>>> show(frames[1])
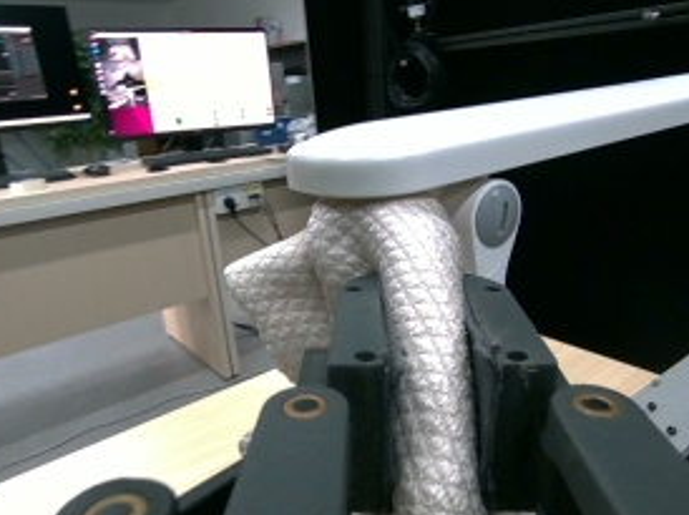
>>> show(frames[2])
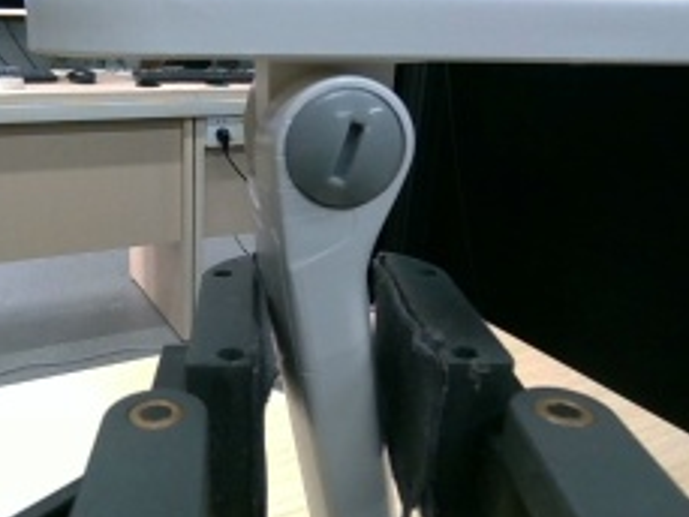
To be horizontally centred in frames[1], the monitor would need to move right.
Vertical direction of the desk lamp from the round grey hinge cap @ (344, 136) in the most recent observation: up
